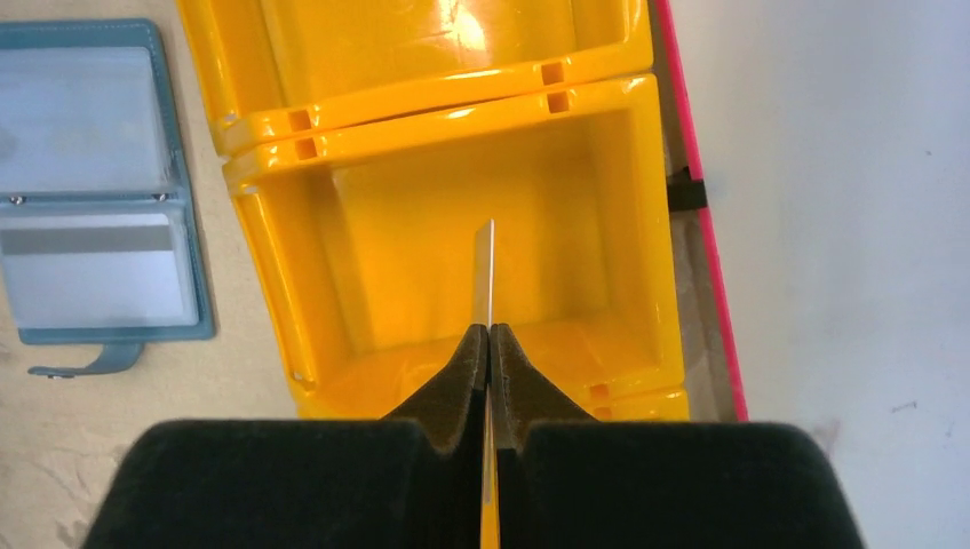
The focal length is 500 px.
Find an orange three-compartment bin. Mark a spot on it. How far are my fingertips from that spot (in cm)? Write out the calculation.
Where the fingertips would meet: pixel (488, 333), depth ≈ 15.0 cm
Orange three-compartment bin: pixel (365, 199), depth ≈ 25.2 cm
Forward = object depth − fingertip depth = 25.2 − 15.0 = 10.2 cm
Right of the fingertips ≈ -6.4 cm
Down from the fingertips ≈ -5.7 cm
Total distance = √(forward² + right² + down²) = √(10.2² + (-6.4)² + (-5.7)²) = 13.3 cm
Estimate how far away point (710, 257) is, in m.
0.24
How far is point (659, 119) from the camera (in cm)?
17.1
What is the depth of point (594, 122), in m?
0.22
